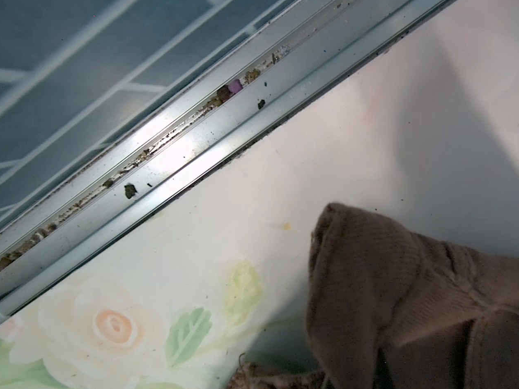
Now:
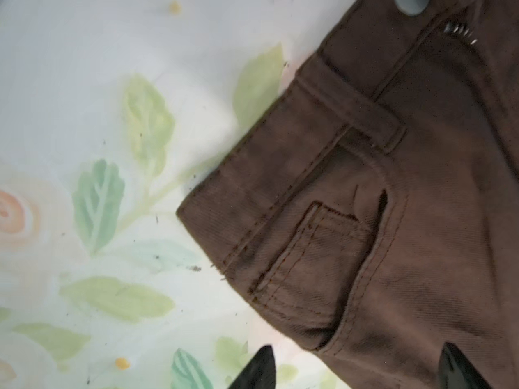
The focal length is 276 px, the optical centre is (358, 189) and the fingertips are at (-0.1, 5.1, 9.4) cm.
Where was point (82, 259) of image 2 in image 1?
[161, 369]
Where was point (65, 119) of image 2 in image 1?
[185, 277]
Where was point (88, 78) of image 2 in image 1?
[211, 256]
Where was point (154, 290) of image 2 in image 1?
out of view
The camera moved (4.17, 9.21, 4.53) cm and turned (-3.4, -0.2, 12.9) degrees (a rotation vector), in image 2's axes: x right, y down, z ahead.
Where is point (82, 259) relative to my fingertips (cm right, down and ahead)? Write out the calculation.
In image 1: (161, 369)
Lens distortion: small
Corrected for the turn = (161, 369) rotated by (3.4, 0.2, -12.9) degrees = (212, 383)
Parallax in x = 212 - 82 = 130 px
Pixels from centre = 212 - 358 = -146 px
Depth = (focal length * move right - pixels from centre * move ahead) / parallax = (276 * 4.17 - (-146) * 4.53) / 130 = (1150.92 - (-661.38)) / 130 = 1812.3 / 130 = 13.9 cm
Right of the camera: about -13.9 cm
Down from the camera: about 3.2 cm
Offset = (right, down, depth) - fingertips = (-13.9, 3.2, 13.9) - (-0.1, 5.1, 9.4) = (-13.8, -1.9, 4.5) cm
Between the fingers? no
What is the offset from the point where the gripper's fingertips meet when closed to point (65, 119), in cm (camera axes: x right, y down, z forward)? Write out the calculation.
In image 1: (185, 277)
Lens distortion: small
Corrected for the turn = (185, 277) rotated by (3.4, 0.2, -12.9) degrees = (212, 294)
Parallax in y = 294 - 119 = 175 px
Pixels from centre = 294 - 189 = 105 px
Depth = (focal length * move down - pixels from centre * move ahead) / parallax = (276 * 9.21 - 105 * 4.53) / 175 = (2541.96 - 475.65) / 175 = 2066.31 / 175 = 11.8 cm
Right of the camera = (x - centre x) * depth / focal length = (65 - 358) * 11.8 / 276 = -12.5 cm
Down from the camera = (y - centre y) * depth / focal length = (119 - 189) * 11.8 / 276 = -3.0 cm
Offset = (right, down, depth) - fingertips = (-12.5, -3.0, 11.8) - (-0.1, 5.1, 9.4) = (-12.4, -8.1, 2.4) cm
Between the fingers? no
